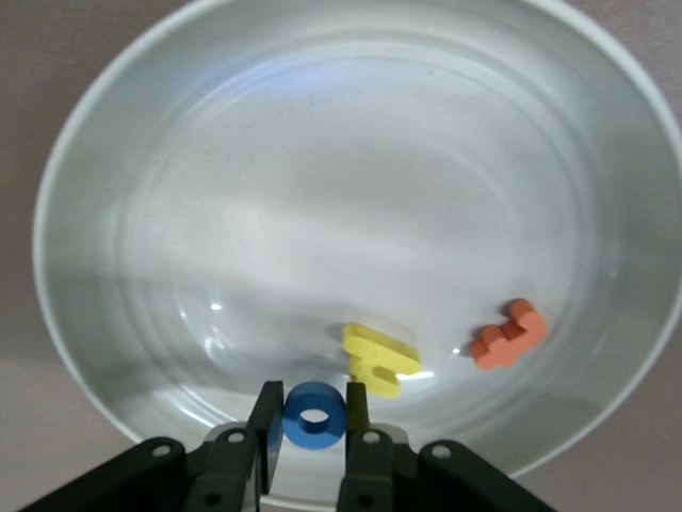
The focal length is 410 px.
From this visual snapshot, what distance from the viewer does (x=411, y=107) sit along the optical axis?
11.9 centimetres

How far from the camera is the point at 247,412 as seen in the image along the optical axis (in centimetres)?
17.4

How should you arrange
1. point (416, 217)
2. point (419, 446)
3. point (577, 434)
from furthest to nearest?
point (419, 446), point (577, 434), point (416, 217)

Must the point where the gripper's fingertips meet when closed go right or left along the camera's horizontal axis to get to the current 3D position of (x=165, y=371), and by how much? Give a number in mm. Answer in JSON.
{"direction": "left", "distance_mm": 58}

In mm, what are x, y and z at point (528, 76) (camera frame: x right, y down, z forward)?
(50, -49, 110)

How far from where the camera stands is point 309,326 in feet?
0.52

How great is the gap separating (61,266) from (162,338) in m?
0.05

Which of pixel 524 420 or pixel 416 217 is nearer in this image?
pixel 416 217

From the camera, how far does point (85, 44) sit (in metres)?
0.11

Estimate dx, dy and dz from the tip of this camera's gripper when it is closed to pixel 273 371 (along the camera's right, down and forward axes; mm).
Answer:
(-18, -14, 3)

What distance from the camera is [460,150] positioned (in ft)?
0.41

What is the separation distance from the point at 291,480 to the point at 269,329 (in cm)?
7.5

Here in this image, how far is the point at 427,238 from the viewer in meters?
0.14

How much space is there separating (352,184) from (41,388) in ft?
0.52

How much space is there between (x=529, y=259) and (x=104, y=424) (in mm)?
194

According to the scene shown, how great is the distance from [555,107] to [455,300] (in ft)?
0.24

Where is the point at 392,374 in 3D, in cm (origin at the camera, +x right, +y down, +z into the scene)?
(2.0, 4.7, 16.6)

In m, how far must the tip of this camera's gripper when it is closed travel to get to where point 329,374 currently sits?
0.01

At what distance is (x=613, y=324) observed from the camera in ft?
0.48

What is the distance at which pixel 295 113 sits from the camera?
0.391ft

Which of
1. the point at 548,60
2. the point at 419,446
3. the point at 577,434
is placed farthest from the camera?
the point at 419,446

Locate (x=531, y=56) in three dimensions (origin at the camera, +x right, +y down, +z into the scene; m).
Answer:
(0.048, -0.051, 0.104)

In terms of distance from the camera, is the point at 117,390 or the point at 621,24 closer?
the point at 621,24

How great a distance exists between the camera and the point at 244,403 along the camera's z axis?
17.2cm

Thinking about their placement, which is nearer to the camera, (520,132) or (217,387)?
(520,132)

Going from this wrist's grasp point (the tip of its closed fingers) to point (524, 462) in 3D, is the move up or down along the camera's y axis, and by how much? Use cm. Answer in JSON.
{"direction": "down", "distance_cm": 2.4}

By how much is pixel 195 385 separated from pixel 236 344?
26 millimetres
